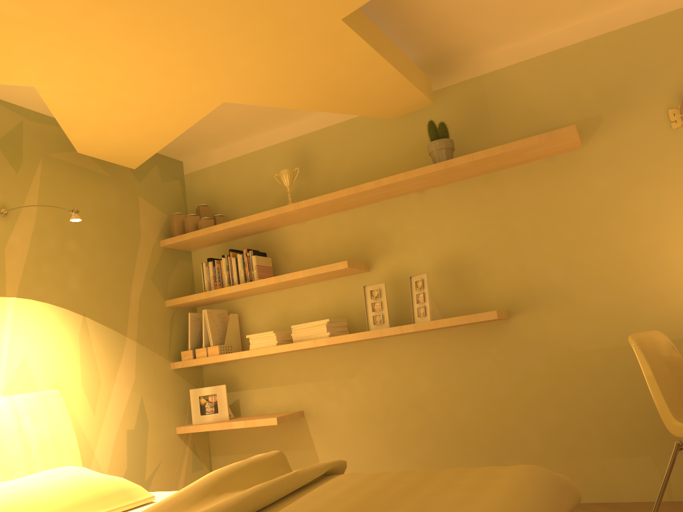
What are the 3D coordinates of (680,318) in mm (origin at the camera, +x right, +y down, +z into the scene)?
(1592, 293, 2776)

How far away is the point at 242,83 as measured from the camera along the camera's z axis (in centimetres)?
273

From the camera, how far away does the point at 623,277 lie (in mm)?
2901

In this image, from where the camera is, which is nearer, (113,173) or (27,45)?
(27,45)

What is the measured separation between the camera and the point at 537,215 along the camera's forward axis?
3113 millimetres

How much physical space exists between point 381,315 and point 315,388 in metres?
0.69

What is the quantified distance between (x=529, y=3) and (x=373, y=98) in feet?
2.87

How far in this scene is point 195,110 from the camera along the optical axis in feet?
9.64

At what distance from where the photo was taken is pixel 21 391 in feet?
9.32

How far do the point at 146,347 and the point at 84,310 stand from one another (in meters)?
0.49

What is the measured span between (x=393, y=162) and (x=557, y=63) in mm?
1030

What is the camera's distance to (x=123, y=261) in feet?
11.7

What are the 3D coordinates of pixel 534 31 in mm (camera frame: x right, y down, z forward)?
(1020, -1189, 3123)

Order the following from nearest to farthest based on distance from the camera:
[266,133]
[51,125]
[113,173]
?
[51,125] < [113,173] < [266,133]

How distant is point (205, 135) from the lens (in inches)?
152

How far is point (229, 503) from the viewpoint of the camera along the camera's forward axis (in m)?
1.67

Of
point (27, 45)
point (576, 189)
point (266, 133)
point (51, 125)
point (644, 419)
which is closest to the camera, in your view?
point (27, 45)

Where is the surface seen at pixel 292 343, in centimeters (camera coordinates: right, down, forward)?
(-28, 50, 337)

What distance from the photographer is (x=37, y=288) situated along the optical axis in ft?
9.94

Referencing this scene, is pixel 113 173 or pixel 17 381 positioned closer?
pixel 17 381

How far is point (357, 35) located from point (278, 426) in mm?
2389

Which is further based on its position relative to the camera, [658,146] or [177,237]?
[177,237]

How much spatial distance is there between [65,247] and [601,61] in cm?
301
